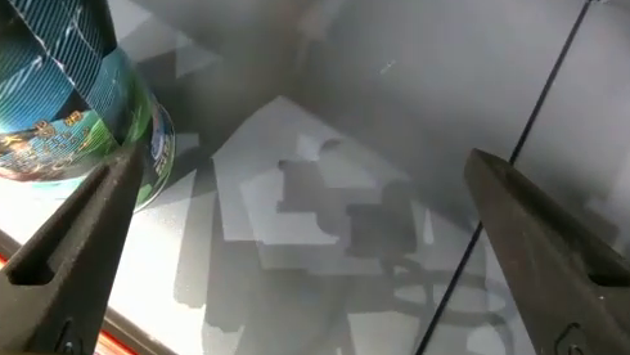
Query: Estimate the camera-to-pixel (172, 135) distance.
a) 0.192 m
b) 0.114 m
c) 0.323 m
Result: a) 0.192 m
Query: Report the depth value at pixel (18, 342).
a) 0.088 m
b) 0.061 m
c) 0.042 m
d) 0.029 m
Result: b) 0.061 m
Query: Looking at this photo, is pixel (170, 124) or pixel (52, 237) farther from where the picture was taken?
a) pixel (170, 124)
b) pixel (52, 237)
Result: a) pixel (170, 124)
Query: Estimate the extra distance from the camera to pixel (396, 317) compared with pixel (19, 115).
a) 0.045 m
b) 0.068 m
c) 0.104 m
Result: c) 0.104 m
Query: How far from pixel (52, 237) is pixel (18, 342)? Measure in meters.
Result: 0.026 m.
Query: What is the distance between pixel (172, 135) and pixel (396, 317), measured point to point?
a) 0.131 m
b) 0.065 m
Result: a) 0.131 m
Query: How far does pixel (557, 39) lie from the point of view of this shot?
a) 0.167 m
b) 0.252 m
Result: b) 0.252 m
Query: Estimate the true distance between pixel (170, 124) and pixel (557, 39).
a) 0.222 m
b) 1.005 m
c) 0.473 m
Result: a) 0.222 m
